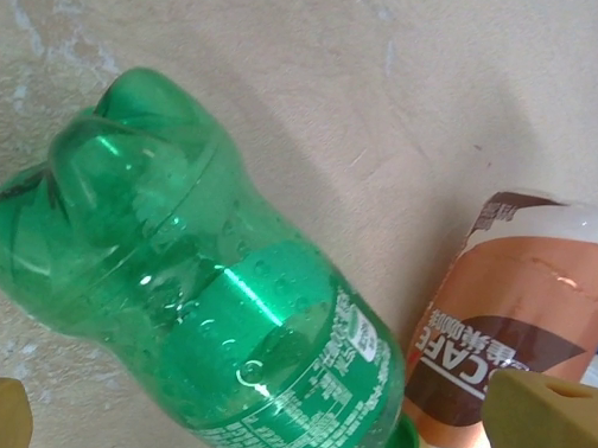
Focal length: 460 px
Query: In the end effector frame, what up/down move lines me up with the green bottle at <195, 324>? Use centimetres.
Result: up 1.1 centimeters
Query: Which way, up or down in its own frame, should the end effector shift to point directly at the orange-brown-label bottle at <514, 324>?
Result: down
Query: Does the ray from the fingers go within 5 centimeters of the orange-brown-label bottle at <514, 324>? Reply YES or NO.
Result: NO
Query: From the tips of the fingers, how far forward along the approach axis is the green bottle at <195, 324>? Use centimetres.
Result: 0.9 centimeters
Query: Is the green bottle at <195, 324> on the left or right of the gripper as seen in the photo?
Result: left
